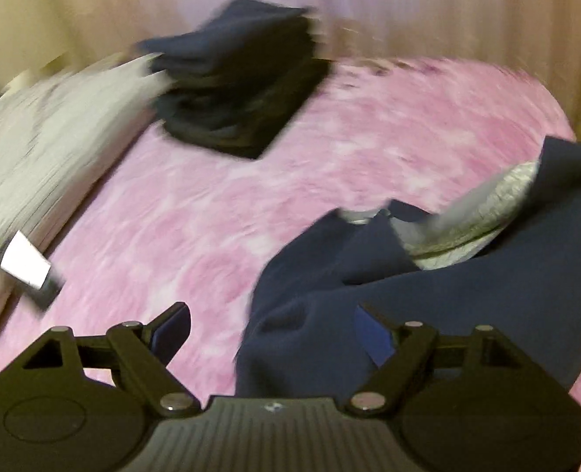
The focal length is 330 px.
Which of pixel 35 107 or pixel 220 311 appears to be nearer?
pixel 220 311

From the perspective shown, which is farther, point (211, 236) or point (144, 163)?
point (144, 163)

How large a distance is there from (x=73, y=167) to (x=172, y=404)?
2.171 feet

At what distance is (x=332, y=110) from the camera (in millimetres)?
556

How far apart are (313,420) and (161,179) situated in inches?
22.54

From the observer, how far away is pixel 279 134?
1.805 feet

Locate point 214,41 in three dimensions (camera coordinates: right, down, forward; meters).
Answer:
(-0.114, -0.299, 0.426)

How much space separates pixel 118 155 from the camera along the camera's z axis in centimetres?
63.6

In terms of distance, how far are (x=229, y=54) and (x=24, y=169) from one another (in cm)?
57.3

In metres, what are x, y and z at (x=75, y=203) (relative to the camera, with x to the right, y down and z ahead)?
(-0.433, -0.063, 0.553)

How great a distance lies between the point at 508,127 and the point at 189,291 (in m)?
0.543

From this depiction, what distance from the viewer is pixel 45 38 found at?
1.024 m

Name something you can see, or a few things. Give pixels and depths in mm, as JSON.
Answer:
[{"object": "grey-white striped duvet", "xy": [17, 138], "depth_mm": 672}]

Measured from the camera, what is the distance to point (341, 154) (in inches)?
19.01

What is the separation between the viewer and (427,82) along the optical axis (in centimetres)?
54.9

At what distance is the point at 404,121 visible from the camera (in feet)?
1.612

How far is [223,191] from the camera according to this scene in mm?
496

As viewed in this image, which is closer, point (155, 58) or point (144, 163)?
point (155, 58)
